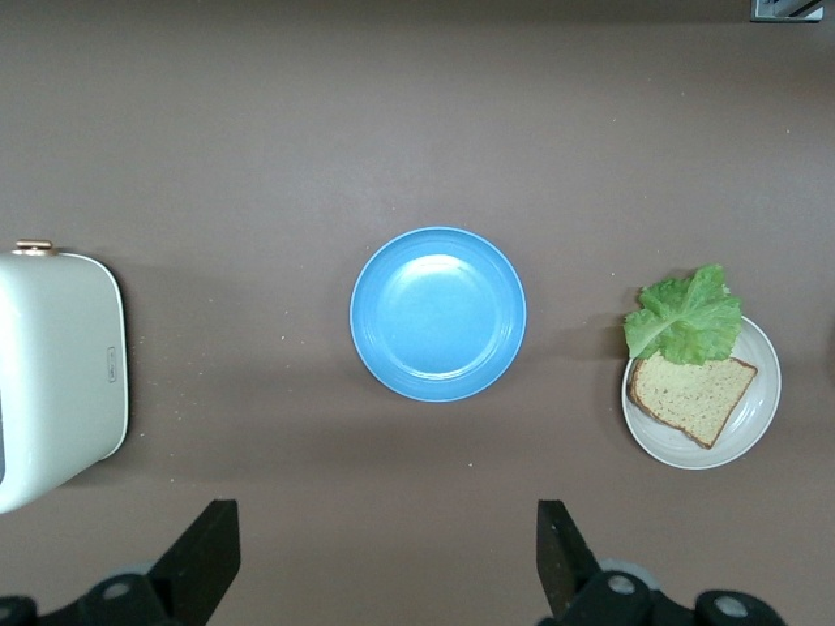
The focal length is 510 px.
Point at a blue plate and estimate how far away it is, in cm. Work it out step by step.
Pixel: (439, 296)
Edge pixels: (350, 314), (525, 314)
Span in the image = 525 - 350 = 175 px
Actual span ≈ 19.9 cm
Distance = focal length · actual span / span in the image = 510 · 19.9 / 175 = 58.0 cm
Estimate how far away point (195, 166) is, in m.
0.559
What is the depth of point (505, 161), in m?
0.581
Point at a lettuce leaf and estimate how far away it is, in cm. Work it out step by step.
Pixel: (688, 320)
Edge pixels: (673, 278), (693, 363)
Span in the image = √((693 - 673)² + (363 - 278)²) = 87 px
Actual span ≈ 10.3 cm
Distance = focal length · actual span / span in the image = 510 · 10.3 / 87 = 60.4 cm
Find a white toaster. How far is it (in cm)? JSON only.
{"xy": [61, 316], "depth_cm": 45.3}
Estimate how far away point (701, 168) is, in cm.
59.8
